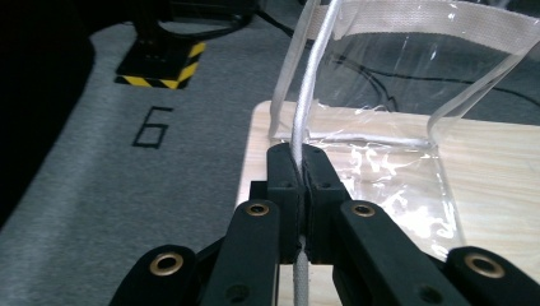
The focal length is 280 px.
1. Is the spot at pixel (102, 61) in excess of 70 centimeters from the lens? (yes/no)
Yes.
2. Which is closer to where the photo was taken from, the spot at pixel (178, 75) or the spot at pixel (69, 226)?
The spot at pixel (69, 226).
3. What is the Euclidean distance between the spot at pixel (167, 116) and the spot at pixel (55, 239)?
57.7 centimeters.
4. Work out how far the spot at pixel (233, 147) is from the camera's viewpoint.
109.1 centimeters.
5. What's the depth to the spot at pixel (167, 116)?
116.8 centimeters.
